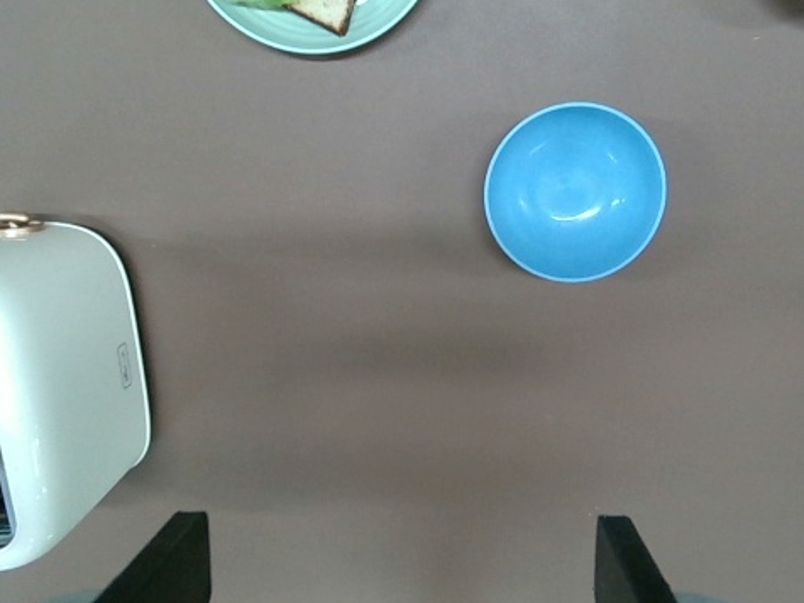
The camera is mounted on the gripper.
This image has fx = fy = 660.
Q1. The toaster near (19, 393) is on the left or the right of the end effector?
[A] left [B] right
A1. A

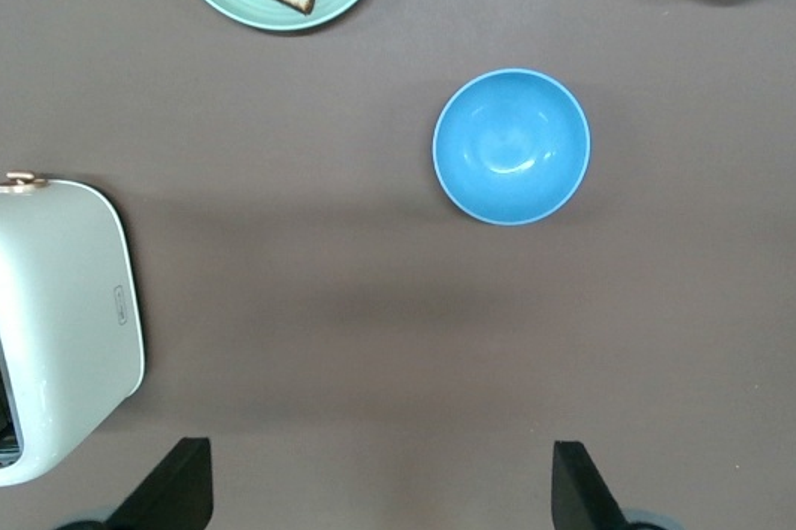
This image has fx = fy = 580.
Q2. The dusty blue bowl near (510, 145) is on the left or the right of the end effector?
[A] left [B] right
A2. B

